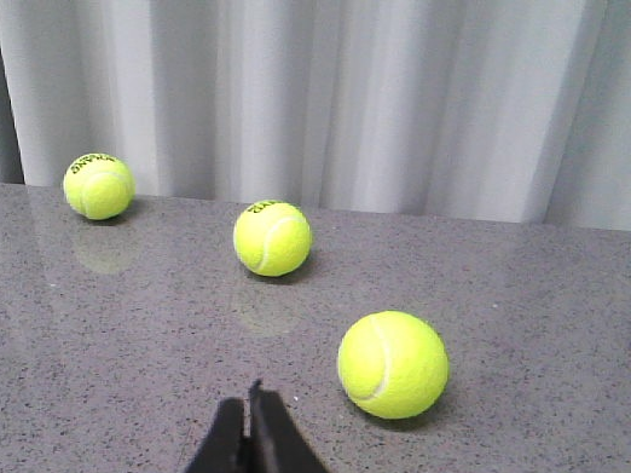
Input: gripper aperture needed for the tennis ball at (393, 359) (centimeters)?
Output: 6.6 centimeters
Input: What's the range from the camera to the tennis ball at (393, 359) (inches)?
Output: 13.9 inches
